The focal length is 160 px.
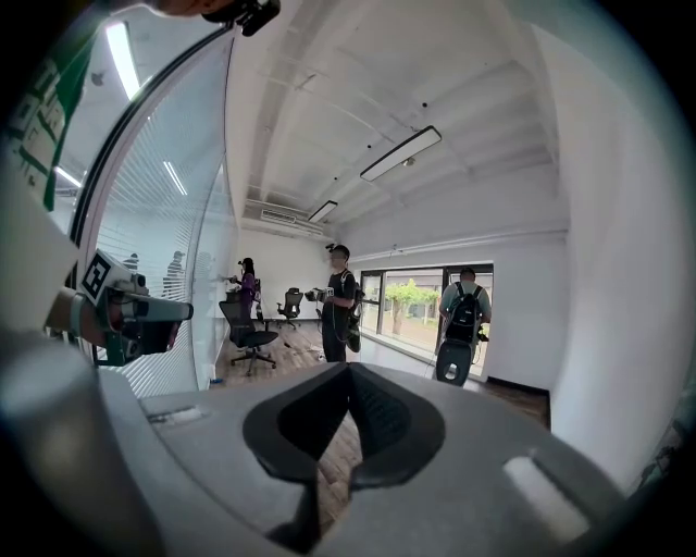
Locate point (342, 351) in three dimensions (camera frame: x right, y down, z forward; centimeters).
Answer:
(-11.0, 80.7, 167.7)

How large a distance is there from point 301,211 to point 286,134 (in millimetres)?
2581

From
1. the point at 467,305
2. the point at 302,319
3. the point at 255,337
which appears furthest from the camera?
the point at 302,319

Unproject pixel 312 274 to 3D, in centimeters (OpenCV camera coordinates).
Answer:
(-119.1, -7.6, 485.2)

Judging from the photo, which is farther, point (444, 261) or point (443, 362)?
point (444, 261)

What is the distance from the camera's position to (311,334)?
3586mm

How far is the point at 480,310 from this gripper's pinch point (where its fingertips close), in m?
1.733

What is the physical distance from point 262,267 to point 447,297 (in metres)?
4.219

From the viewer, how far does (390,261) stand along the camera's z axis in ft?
12.446

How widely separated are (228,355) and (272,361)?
72.7cm

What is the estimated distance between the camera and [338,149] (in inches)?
90.70

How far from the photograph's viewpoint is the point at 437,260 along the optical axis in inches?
111.31

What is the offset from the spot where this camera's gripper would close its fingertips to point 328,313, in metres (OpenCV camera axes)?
(-0.234, 0.328, 1.559)

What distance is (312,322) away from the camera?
4.647 metres

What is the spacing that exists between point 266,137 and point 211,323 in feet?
9.392

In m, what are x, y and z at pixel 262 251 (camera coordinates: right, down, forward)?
(-2.413, -0.684, 4.072)

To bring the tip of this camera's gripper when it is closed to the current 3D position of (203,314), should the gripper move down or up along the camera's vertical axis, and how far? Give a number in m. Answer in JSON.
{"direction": "down", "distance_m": 0.345}

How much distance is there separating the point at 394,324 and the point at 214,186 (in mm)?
3914

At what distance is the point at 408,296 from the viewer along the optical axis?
3.465m

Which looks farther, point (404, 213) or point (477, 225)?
point (404, 213)

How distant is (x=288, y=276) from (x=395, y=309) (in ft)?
9.772

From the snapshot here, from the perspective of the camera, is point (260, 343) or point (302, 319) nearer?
point (260, 343)

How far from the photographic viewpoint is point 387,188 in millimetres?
3085

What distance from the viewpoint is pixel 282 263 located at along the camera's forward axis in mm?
4359

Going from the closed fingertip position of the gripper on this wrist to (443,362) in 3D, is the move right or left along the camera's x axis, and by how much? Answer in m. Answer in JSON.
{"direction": "right", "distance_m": 0.883}

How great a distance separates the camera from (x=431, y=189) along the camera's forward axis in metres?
2.718

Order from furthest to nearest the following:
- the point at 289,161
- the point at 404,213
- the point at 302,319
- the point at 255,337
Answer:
the point at 302,319 > the point at 404,213 > the point at 289,161 > the point at 255,337
